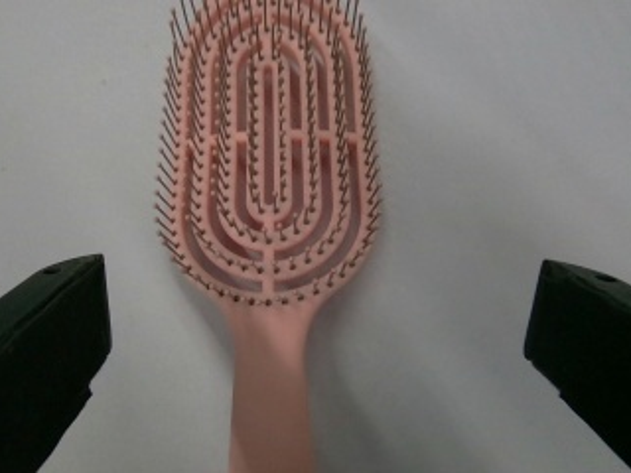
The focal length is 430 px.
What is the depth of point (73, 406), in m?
0.07
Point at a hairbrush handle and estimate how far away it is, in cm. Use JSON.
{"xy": [273, 446], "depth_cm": 11.1}
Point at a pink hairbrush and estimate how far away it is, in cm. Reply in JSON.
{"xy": [269, 211], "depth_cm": 13.7}
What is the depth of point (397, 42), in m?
0.16
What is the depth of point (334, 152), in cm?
14.5
